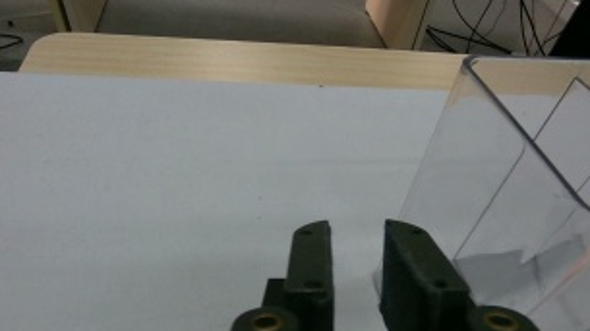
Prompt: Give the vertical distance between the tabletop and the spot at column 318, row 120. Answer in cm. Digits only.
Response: 0.0

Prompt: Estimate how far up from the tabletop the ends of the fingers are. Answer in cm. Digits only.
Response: 6.4

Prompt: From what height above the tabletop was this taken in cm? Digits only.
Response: 15.3

